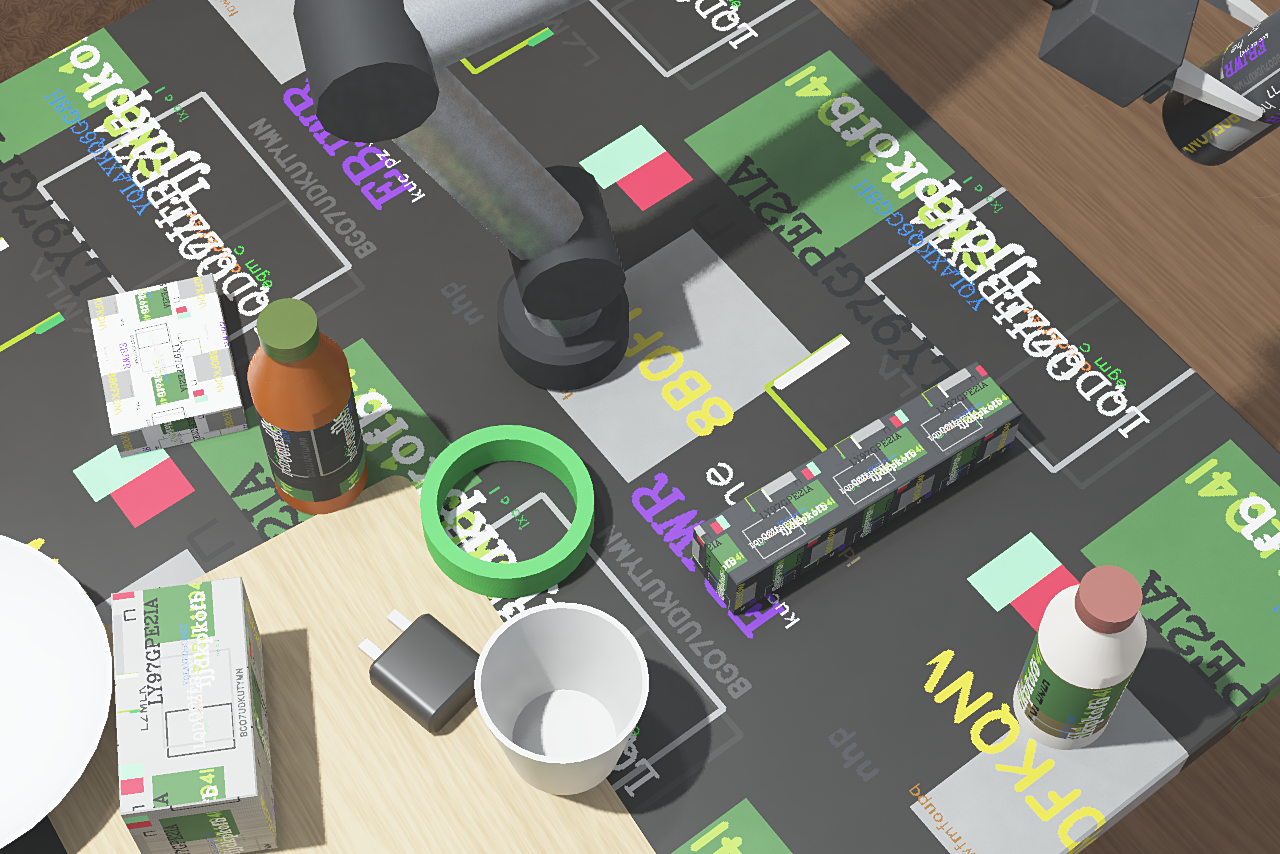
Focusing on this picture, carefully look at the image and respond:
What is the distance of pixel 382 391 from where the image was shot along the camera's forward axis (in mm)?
1277

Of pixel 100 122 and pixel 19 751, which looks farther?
pixel 100 122

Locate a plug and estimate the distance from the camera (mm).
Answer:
(424,670), 1165 mm

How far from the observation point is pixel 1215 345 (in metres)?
2.337

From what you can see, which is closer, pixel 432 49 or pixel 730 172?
pixel 432 49

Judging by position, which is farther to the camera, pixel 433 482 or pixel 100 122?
pixel 100 122

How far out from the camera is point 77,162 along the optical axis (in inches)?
53.32

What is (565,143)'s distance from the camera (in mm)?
1366

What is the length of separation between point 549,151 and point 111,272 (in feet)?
0.884

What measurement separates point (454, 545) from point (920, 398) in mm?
267

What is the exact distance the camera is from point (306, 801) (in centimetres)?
115.3

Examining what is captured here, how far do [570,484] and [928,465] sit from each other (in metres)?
0.195

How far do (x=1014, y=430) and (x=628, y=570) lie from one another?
228 millimetres

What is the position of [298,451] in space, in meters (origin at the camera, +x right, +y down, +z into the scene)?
(-0.178, 0.013, 1.174)

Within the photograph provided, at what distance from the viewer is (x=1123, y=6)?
3.867ft

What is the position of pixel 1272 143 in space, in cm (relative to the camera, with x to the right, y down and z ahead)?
(69.4, -31.1, 246.9)

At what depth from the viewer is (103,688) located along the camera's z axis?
1140 millimetres

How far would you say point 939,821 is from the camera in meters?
1.153
